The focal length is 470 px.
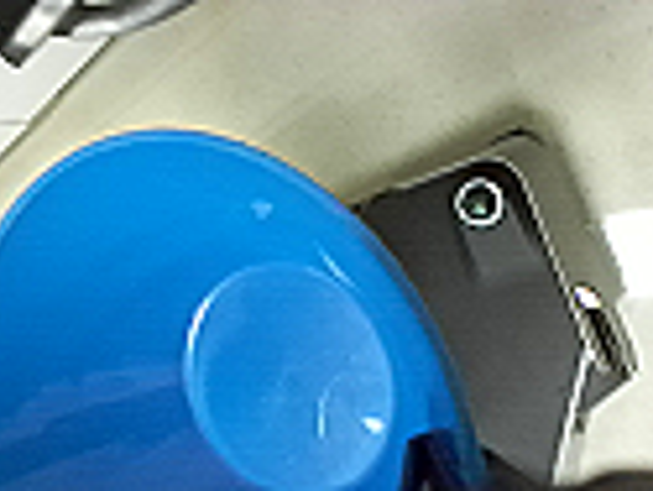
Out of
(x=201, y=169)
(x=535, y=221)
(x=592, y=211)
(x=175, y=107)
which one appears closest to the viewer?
(x=201, y=169)

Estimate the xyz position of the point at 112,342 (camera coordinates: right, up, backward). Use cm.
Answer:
(-8.7, -4.0, -20.2)

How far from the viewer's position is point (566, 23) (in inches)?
27.89

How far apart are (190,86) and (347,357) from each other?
1.128 m

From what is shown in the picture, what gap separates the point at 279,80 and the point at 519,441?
823 mm

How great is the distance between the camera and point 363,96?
36.15 inches

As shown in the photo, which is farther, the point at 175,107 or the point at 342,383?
the point at 175,107

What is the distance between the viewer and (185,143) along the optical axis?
155mm

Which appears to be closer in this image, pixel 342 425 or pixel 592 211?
pixel 342 425

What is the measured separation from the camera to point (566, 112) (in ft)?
2.385

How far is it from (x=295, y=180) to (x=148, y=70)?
4.145 ft

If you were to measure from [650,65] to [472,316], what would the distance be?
18.79 inches

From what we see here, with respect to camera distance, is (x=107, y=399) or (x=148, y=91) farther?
(x=148, y=91)

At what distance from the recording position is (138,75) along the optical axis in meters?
1.273

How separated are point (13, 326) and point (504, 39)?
2.624 ft

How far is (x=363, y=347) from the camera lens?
6.92 inches

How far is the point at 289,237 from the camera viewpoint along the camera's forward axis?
0.172 m

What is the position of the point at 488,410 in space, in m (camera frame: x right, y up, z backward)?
(0.195, -0.198, -0.551)

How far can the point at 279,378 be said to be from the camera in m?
0.195

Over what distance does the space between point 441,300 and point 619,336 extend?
23.1 cm

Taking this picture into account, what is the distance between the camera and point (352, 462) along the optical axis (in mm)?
179

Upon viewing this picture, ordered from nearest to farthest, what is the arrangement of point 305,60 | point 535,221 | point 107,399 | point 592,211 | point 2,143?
point 107,399, point 535,221, point 592,211, point 305,60, point 2,143

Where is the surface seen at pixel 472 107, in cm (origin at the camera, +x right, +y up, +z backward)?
(25.7, 24.3, -80.7)
